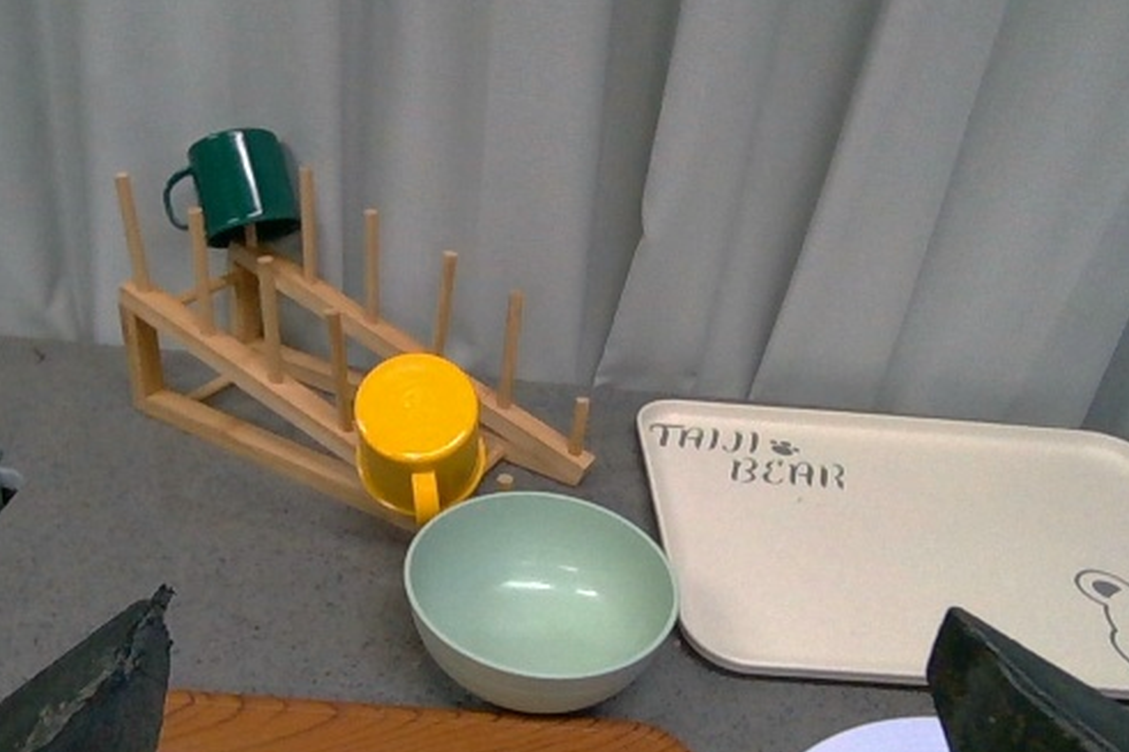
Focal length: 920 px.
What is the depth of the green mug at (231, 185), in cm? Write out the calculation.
True size ≈ 8.2 cm
Endpoints: (231, 129), (231, 244)
Size in pixels = 244 - 129 = 115 px
Depth = focal length × true size / size in pixels = 920 × 8.2 / 115 = 65.6 cm
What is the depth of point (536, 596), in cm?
51.4
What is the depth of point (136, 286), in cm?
62.0
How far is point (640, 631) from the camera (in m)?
0.47
